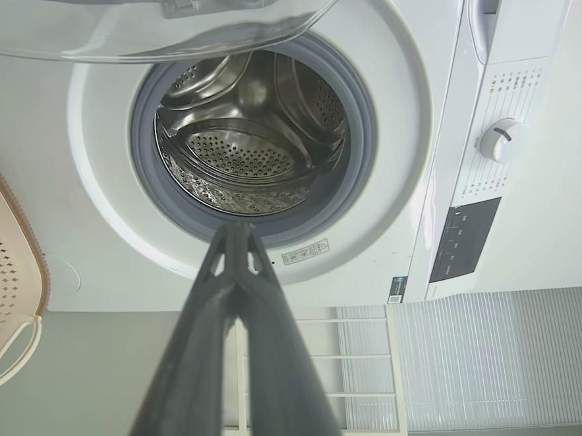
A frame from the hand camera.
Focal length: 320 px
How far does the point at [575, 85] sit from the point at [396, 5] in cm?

26.8cm

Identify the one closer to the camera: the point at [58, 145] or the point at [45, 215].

the point at [58, 145]

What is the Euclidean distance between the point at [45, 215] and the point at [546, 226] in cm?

82.9cm

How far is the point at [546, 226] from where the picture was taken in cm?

59.1cm

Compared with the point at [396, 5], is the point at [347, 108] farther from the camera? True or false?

true

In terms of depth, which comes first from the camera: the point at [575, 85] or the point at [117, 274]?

the point at [575, 85]

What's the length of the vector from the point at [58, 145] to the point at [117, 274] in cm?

25.0cm

